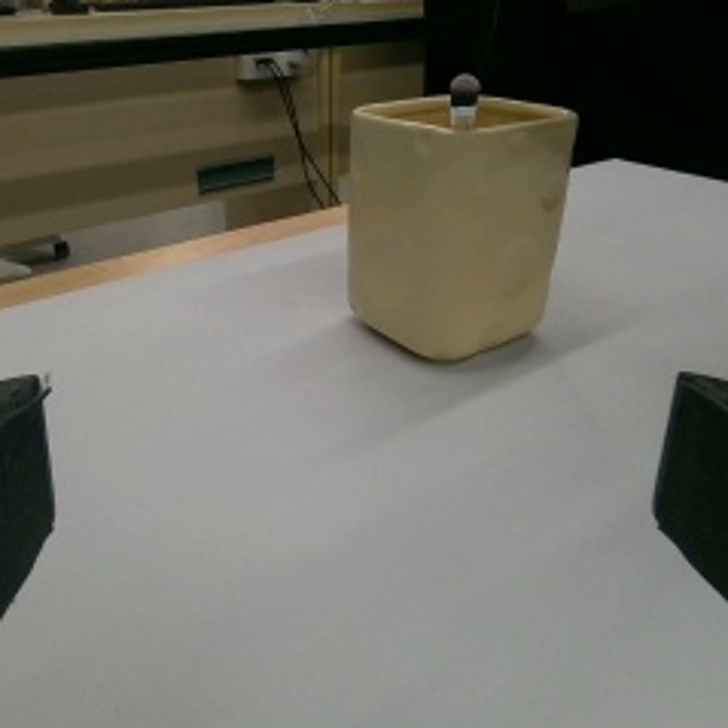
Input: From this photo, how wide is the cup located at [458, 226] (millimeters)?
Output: 101 mm.
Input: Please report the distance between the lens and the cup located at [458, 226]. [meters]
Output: 0.280 m.
